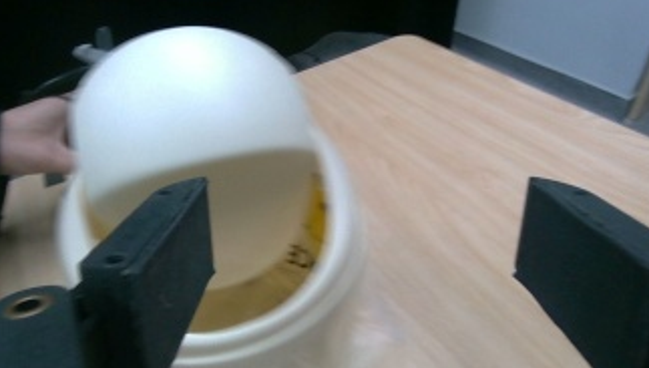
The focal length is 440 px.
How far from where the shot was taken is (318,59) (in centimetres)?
162.6

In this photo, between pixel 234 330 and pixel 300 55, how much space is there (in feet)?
5.182

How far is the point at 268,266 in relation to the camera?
0.206m

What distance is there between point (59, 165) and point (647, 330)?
0.376 metres

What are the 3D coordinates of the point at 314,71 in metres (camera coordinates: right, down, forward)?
(-0.014, -0.158, 0.608)

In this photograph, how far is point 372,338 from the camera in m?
0.305

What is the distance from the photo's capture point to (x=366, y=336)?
30.6 centimetres

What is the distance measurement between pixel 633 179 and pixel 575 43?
50.54 inches

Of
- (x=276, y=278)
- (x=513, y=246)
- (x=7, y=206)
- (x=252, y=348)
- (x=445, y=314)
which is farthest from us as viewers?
(x=7, y=206)

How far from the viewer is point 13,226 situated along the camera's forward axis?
0.421m

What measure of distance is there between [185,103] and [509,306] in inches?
10.67

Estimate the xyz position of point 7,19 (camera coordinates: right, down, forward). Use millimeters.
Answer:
(-779, -405, 1058)

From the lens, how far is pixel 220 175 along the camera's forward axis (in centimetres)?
15.7

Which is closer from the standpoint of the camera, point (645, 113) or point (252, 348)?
point (252, 348)

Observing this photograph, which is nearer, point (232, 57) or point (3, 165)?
point (232, 57)

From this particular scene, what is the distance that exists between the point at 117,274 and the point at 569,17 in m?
1.696

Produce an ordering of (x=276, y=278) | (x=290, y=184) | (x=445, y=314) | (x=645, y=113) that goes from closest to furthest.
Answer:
(x=290, y=184) < (x=276, y=278) < (x=445, y=314) < (x=645, y=113)

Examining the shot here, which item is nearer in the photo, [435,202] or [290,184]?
[290,184]

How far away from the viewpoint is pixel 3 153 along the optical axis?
0.323 metres

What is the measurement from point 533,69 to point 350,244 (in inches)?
66.42

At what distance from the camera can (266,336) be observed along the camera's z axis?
0.161 m

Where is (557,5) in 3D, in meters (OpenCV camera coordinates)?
(0.779, -0.598, 1.433)

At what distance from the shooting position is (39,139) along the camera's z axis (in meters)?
0.335
